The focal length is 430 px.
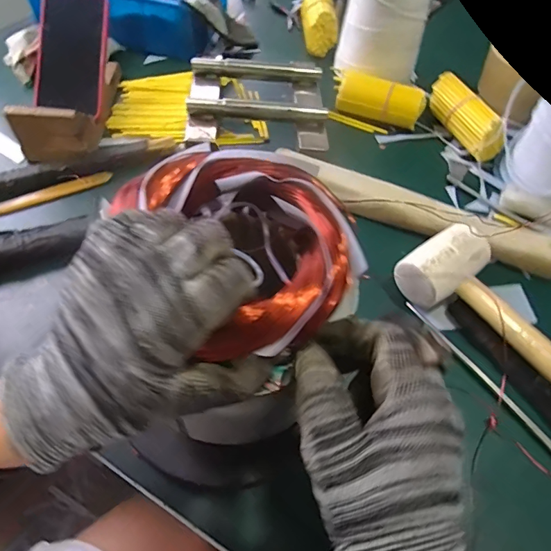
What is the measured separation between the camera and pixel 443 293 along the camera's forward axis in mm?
415

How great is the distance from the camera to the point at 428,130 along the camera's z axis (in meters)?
0.59

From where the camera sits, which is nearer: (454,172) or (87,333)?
(87,333)

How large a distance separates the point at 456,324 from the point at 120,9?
2.008ft

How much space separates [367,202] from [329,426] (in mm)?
341

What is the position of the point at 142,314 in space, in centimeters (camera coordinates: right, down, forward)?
(-5.5, 1.6, 18.0)

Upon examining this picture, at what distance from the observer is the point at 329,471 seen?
0.18 meters

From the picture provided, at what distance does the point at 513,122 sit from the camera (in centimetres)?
56.0

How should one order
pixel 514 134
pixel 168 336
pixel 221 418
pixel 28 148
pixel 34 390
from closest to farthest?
pixel 168 336
pixel 34 390
pixel 221 418
pixel 28 148
pixel 514 134

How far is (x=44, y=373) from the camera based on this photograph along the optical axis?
20.2 cm

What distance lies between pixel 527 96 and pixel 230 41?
0.44 metres

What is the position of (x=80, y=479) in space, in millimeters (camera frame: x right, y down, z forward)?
(-459, 478, 1020)

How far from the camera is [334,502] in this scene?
17.7 centimetres

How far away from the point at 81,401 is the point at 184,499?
0.592ft

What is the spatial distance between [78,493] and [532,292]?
1.04 m

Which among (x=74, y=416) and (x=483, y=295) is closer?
(x=74, y=416)

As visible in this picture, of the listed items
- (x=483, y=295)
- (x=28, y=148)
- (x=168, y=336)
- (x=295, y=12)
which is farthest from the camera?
(x=295, y=12)

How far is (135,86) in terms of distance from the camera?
2.020 feet

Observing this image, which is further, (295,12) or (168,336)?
(295,12)

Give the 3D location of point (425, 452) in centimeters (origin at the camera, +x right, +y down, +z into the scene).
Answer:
(6.1, 7.2, 17.7)

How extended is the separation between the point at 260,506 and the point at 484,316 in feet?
0.86

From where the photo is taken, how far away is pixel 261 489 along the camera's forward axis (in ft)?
1.10

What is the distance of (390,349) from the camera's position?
205 millimetres
